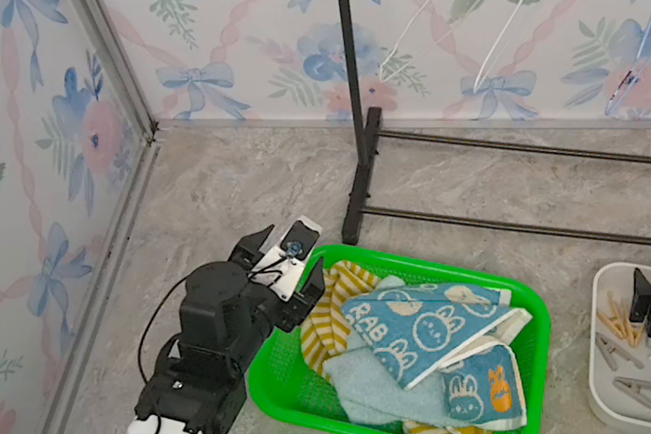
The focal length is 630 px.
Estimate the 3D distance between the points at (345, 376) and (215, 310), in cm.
29.7
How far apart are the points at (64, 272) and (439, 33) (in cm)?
73.2
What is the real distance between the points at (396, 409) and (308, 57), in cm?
65.6
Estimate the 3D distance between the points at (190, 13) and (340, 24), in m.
0.34
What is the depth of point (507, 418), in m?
0.81
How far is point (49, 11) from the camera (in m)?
0.96
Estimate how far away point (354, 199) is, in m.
1.11
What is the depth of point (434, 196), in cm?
112.6
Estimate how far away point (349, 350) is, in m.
0.86
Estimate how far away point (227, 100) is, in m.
1.23
